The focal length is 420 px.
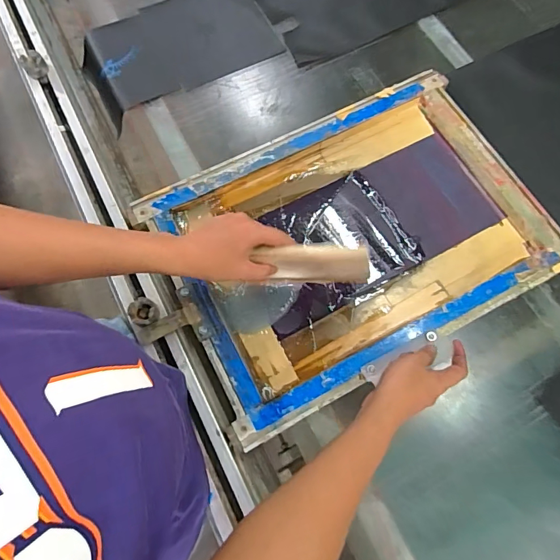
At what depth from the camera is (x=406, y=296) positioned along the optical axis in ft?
2.037

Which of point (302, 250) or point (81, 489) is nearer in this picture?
point (81, 489)

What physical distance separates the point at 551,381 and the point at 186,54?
2.648 feet

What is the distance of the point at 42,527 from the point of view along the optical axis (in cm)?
24.5

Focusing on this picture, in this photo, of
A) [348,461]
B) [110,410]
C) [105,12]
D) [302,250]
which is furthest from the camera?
[105,12]

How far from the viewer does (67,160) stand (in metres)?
0.675

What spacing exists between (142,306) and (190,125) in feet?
1.109

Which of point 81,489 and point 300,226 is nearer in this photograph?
point 81,489

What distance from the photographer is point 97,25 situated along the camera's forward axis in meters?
0.776

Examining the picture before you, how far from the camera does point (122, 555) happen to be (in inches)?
11.42

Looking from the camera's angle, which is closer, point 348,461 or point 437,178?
point 348,461

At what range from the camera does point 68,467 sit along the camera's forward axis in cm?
27.4

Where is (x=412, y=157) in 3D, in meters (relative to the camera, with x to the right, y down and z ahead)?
(0.222, -0.206, 0.691)

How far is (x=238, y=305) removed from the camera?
2.010 ft

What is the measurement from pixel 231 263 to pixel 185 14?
609 mm

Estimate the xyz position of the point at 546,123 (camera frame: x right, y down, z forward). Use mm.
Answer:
(448, -263, 691)

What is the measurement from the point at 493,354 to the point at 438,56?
1.773ft

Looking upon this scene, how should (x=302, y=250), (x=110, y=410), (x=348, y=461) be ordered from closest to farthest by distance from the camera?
(x=110, y=410)
(x=348, y=461)
(x=302, y=250)

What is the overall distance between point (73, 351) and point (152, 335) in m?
0.243

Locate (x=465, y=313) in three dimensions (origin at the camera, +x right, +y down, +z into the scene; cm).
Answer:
(25.9, 4.6, 58.8)

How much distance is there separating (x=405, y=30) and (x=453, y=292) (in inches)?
19.90

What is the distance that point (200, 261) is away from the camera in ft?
1.485

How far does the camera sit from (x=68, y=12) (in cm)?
162.0
